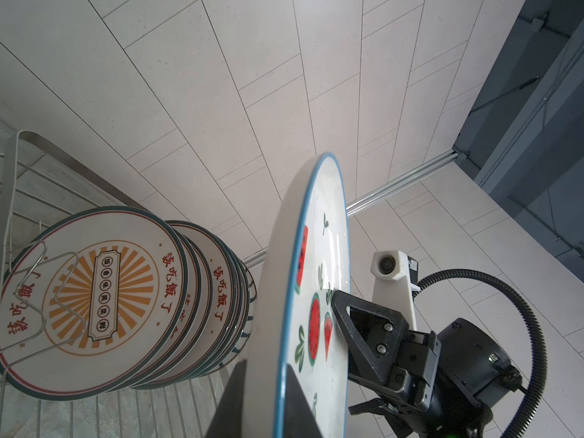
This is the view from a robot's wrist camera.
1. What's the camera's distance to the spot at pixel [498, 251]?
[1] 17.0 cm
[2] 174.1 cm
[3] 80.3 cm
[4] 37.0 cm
3
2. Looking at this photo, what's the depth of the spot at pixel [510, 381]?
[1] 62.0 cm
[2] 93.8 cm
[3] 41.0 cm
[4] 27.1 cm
4
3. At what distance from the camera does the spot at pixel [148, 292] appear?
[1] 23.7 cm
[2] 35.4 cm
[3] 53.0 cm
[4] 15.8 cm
1
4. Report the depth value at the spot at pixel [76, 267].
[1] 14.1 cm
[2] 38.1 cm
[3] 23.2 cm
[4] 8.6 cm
3
